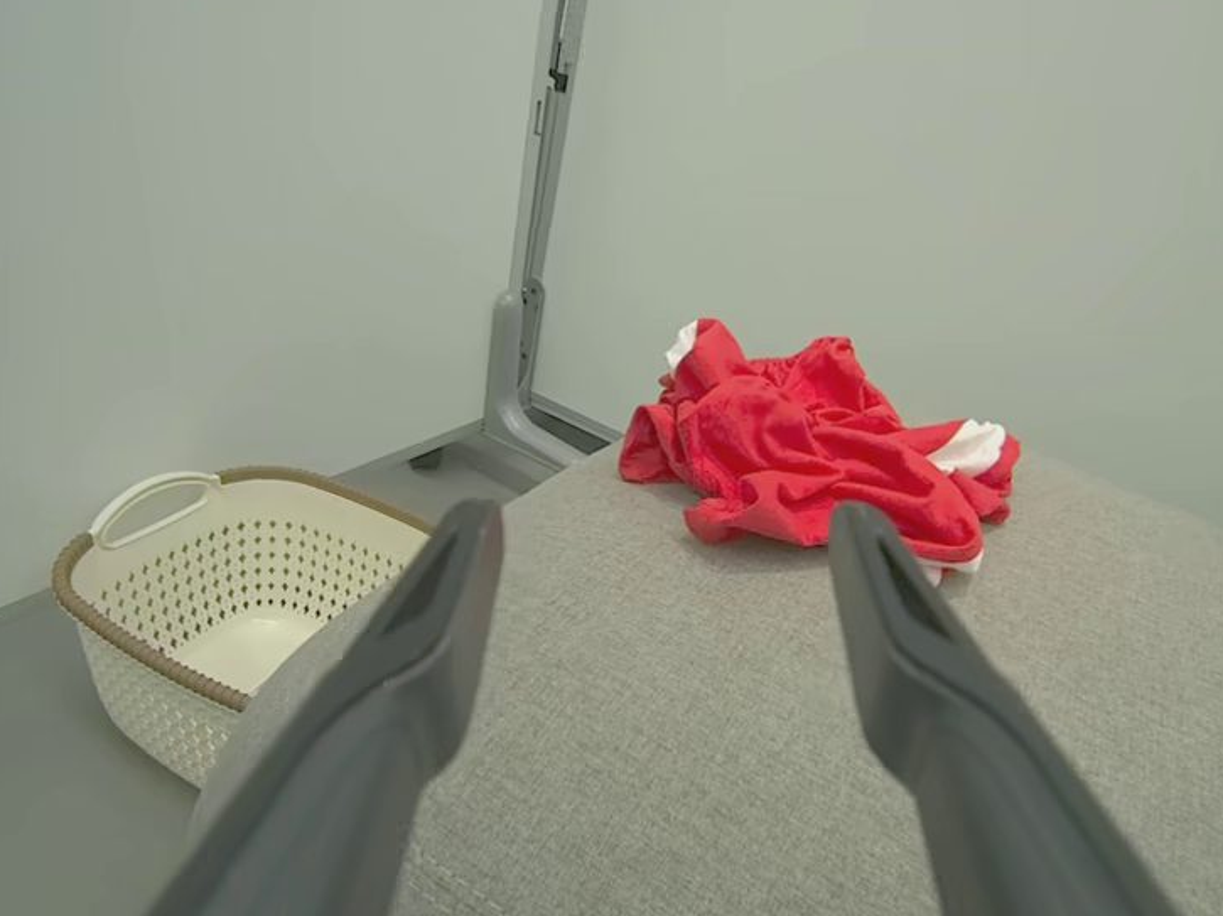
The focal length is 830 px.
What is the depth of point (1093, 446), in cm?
82.0
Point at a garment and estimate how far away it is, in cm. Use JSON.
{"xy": [815, 454], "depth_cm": 39.6}
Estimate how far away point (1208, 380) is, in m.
0.753
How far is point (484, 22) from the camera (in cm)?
79.4
